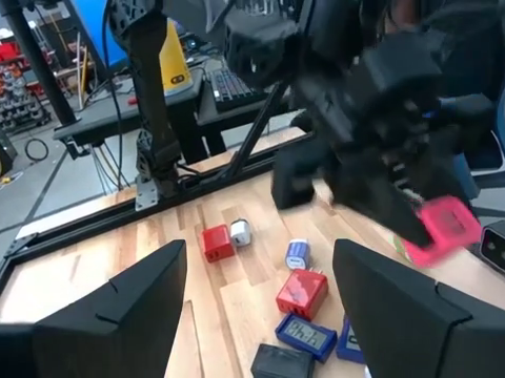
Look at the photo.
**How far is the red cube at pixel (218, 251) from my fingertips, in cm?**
Distance is 44.3 cm.

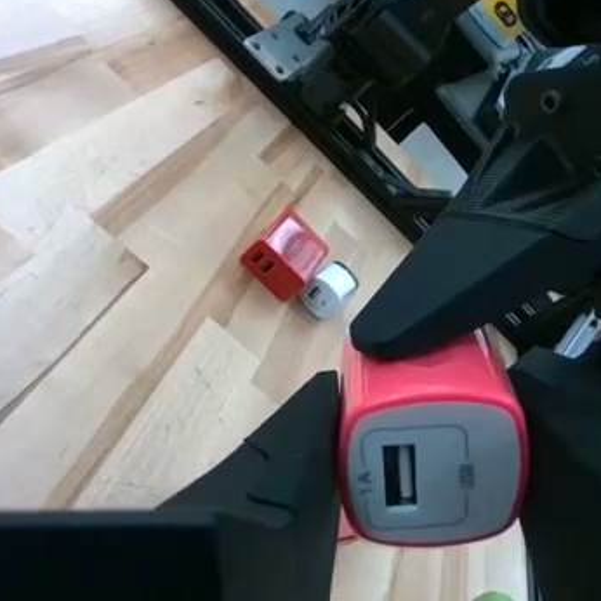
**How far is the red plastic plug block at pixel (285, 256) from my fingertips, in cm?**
Distance is 29.4 cm.

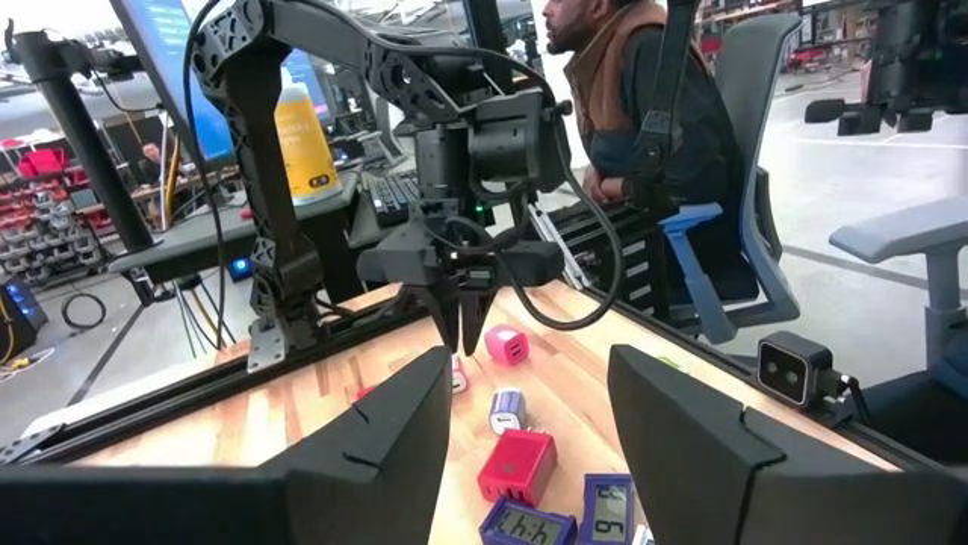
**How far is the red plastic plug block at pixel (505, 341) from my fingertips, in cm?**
Distance is 44.2 cm.

